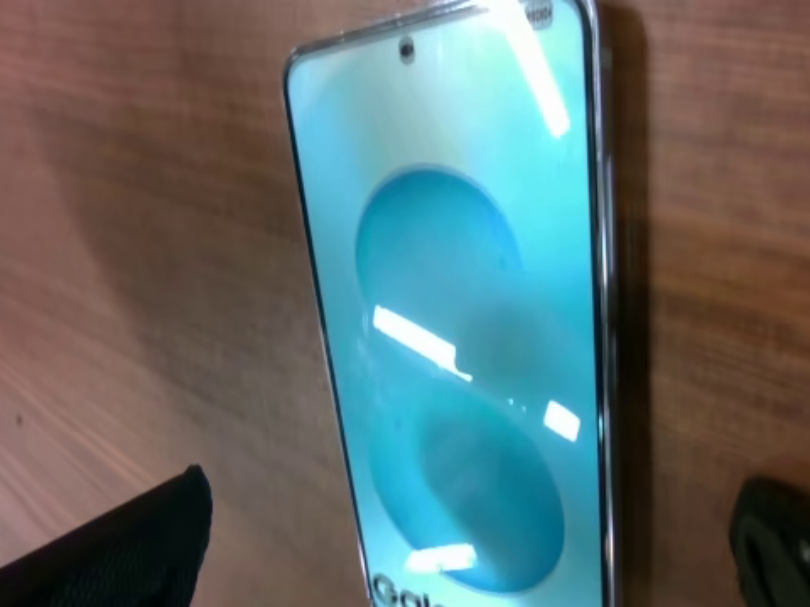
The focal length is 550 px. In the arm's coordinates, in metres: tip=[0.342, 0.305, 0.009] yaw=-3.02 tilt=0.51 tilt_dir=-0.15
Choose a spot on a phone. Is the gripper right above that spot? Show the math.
Phone: at (442, 100)
Where the gripper would land: (510, 458)
Gap right in the image ≈ -0.015 m
Gap up in the image ≈ 0.066 m
Image right, in the arm's axes = (cos(yaw), sin(yaw)) = (cos(-3.02), sin(-3.02)) = (-0.993, -0.121)
Image up, in the arm's axes = (-sin(yaw), cos(yaw)) = (0.121, -0.993)
Move = gap right · image right + gap up · image up = -0.015 · (-0.993, -0.121) + 0.066 · (0.121, -0.993) = (0.023, -0.064) m
Goal = tip + move = (0.342, 0.305) + (0.023, -0.064) = (0.365, 0.241) m
Length of the move = √(0.023² + (-0.064)²) = 0.068 m
Lined up (within 0.02 m)? 0.068 ≥ 0.02, so no
